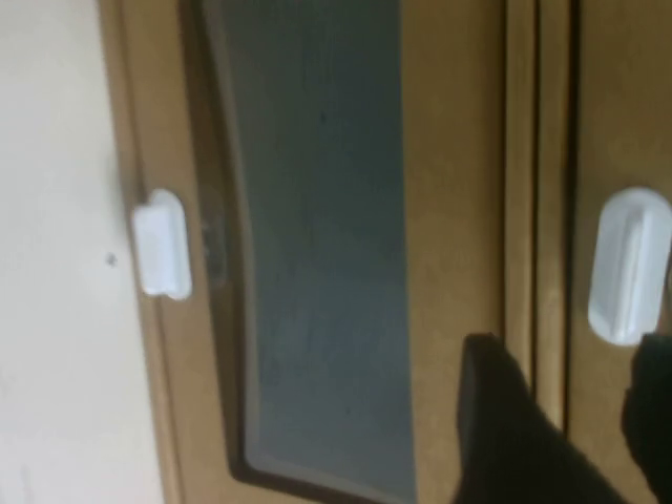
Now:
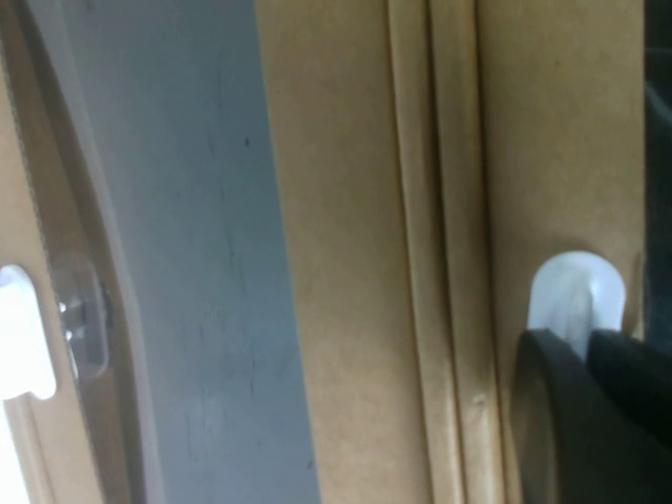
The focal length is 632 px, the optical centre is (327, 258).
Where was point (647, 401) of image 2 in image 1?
on the gripper
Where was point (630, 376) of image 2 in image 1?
on the gripper
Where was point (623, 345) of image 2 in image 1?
on the gripper
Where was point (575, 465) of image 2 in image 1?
on the gripper
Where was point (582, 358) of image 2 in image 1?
on the gripper
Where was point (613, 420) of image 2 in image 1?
on the gripper
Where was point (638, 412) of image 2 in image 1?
on the gripper
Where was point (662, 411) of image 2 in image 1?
on the gripper
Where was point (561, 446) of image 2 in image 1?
on the gripper
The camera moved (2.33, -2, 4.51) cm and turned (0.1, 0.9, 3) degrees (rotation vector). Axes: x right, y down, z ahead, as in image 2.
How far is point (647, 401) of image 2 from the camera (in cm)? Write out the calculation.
In image 1: it moves with the camera, so can't triangulate
Estimated depth ≈ 9.1 cm
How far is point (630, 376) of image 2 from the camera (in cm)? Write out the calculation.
In image 1: it moves with the camera, so can't triangulate
Estimated depth ≈ 9.6 cm
